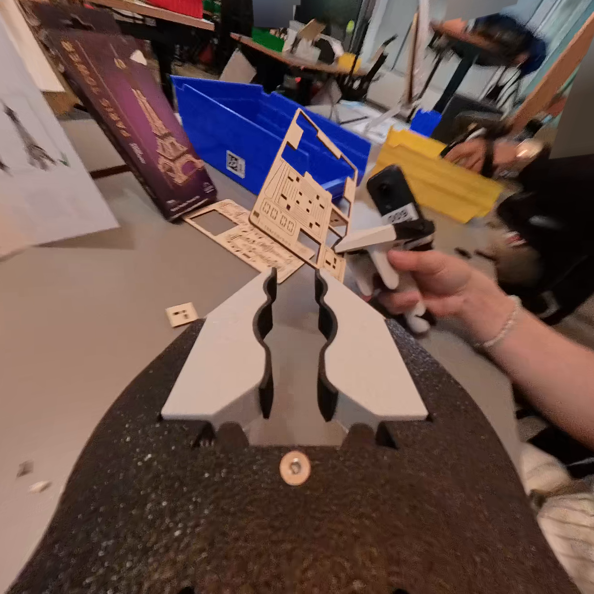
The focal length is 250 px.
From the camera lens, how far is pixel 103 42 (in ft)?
0.854

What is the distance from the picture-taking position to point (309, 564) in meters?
0.039

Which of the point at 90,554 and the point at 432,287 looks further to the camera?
the point at 432,287

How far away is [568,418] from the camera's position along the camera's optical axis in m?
0.272

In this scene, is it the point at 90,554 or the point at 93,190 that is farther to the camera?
the point at 93,190

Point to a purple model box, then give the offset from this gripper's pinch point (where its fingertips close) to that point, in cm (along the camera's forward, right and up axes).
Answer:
[138, 128], offset (13.2, -18.1, 17.7)

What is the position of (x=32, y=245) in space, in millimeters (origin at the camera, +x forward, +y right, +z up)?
(243, -258, 50)

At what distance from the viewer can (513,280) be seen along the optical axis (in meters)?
0.897

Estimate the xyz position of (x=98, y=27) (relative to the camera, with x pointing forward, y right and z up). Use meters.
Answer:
(0.264, -0.211, 0.285)

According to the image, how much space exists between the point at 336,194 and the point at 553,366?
37.2cm

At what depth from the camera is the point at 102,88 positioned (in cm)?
25.9

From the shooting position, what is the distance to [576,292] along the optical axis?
2.839ft

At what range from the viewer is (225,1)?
2.543m

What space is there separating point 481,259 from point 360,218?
0.259 metres

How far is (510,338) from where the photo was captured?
0.275 meters

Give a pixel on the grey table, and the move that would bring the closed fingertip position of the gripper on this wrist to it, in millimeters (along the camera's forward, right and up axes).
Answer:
[96, 305], offset (69, -178, -22)

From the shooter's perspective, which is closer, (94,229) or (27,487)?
(27,487)

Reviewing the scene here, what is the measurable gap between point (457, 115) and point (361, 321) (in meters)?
1.025

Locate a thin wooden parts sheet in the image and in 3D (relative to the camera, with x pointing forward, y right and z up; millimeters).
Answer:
(305, 196), at (208, 7, 84)

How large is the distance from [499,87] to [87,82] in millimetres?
3796
